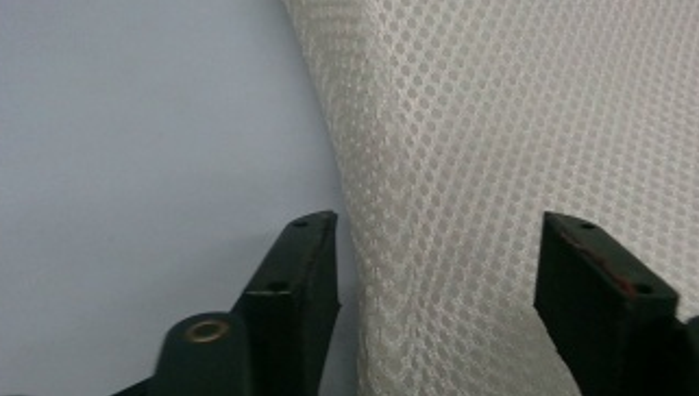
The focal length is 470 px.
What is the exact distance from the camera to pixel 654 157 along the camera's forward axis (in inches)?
5.66

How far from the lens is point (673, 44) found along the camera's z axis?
165 millimetres

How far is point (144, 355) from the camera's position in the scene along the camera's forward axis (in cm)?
11.7

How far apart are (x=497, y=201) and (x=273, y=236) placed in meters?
0.07

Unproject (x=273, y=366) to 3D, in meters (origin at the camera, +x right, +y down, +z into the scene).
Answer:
(-0.012, 0.026, 0.073)

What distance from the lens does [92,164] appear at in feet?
0.46

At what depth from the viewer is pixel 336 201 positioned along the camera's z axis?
0.13 metres

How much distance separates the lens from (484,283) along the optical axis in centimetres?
12.1

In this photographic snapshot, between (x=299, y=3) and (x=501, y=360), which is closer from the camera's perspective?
(x=501, y=360)

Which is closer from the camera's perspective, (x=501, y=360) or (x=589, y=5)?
(x=501, y=360)

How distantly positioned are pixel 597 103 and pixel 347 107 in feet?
0.28

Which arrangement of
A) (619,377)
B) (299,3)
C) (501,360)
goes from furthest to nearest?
(299,3) > (501,360) > (619,377)

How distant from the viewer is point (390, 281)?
0.329 feet

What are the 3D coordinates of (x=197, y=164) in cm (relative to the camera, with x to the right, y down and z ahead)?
(-4.3, -0.9, 14.0)

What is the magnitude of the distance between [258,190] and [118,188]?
0.125 feet

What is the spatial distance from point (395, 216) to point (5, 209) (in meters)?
0.10

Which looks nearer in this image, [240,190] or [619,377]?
[619,377]

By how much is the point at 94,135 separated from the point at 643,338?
14.6cm

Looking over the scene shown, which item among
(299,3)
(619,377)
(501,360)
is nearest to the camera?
(619,377)

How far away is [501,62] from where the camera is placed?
157mm

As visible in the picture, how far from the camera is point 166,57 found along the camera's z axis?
0.514 ft

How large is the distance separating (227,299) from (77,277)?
3.9 cm

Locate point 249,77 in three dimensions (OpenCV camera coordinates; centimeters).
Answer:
(-3.1, -3.7, 15.3)
